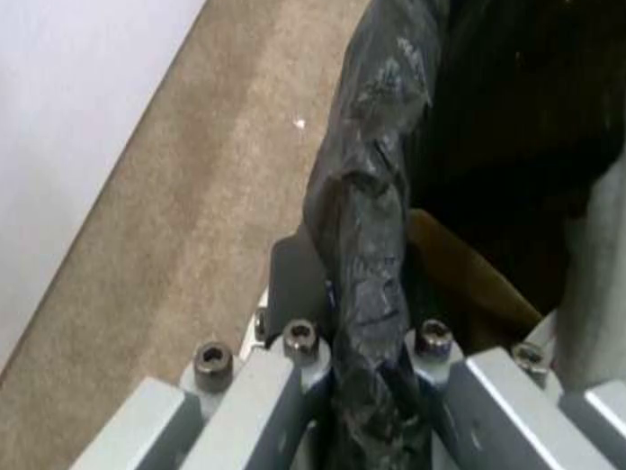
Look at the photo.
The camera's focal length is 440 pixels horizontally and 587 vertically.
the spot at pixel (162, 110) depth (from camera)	28.5 in
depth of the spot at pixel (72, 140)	21.1 in
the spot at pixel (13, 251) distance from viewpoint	18.8 in
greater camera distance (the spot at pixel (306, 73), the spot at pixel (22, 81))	The spot at pixel (306, 73)
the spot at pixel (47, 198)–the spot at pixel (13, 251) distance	2.4 in
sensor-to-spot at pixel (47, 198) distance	20.2 in
